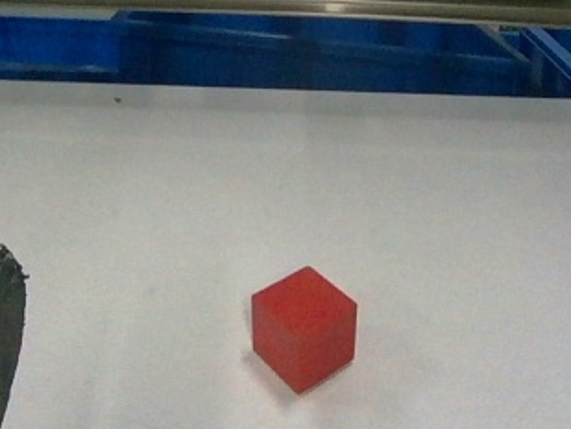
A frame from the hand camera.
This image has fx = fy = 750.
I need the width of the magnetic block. 52 mm
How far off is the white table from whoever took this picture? 475 mm
